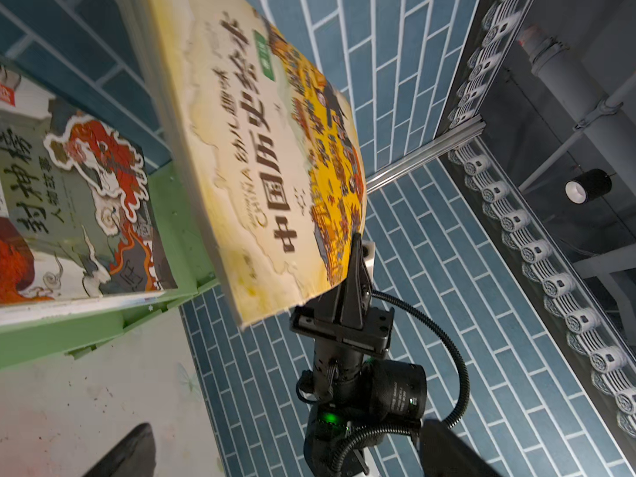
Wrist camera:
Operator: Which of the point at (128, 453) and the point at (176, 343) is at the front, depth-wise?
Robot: the point at (128, 453)
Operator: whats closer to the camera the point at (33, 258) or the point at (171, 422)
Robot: the point at (33, 258)
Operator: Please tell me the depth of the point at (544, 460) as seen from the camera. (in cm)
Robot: ~63.9 centimeters
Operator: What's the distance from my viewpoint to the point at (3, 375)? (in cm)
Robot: ~36.2 centimeters
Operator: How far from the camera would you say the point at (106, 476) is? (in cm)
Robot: ~5.9 centimeters
